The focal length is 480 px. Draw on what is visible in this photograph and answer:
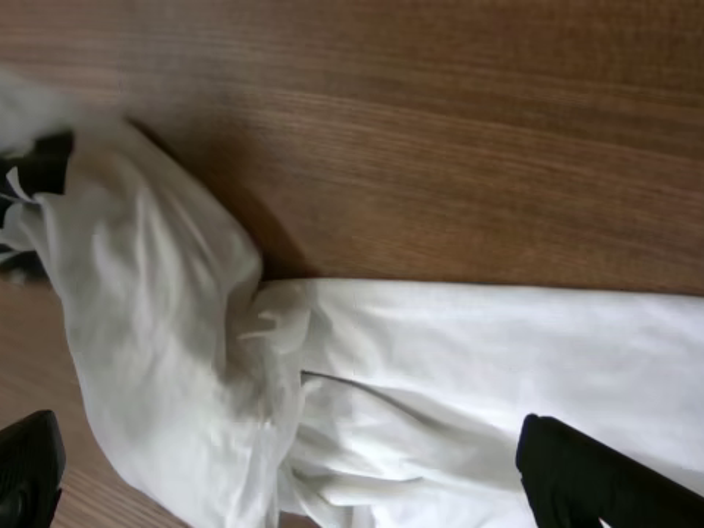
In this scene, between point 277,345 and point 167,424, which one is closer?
point 167,424

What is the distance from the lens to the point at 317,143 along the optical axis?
0.259 meters

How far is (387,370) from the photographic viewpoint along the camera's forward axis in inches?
9.97

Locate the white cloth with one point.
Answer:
[452,383]

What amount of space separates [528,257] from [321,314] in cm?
10.8

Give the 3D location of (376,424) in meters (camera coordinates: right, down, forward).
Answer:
(0.012, 0.086, 0.256)

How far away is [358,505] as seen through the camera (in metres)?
0.260

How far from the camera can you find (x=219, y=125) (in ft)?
0.903

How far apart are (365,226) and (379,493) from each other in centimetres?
14.2

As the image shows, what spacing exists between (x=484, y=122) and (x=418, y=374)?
0.129 m

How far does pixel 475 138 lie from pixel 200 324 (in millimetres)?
162

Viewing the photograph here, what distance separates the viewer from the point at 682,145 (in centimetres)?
21.6

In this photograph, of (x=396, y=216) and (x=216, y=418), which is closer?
(x=216, y=418)

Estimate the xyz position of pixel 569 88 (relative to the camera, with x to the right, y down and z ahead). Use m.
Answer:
(0.098, -0.080, 0.226)

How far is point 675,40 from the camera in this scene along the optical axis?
215 millimetres

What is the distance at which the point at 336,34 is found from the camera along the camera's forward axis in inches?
10.00

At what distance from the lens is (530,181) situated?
0.232 meters
